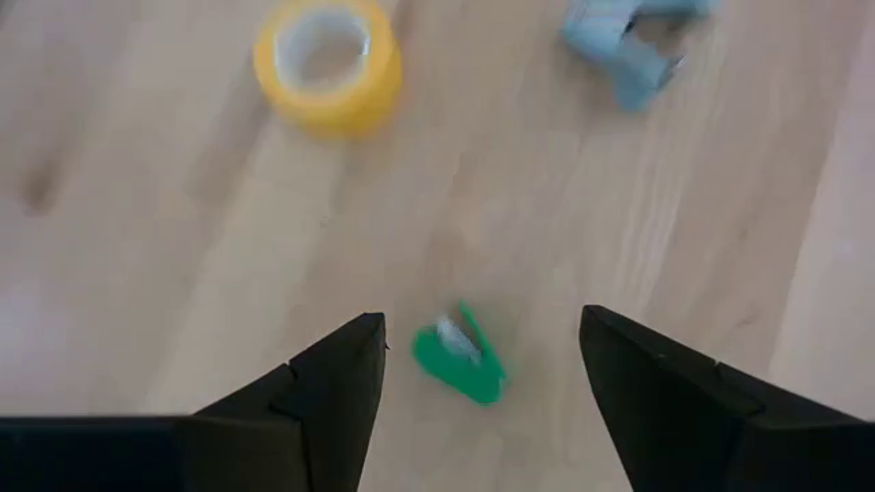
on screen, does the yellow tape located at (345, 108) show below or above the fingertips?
Above

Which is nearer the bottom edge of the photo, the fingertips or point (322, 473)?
Point (322, 473)

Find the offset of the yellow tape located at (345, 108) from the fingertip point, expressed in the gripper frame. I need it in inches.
Left by 1.9 inches, up by 1.8 inches, forward by 3.8 inches

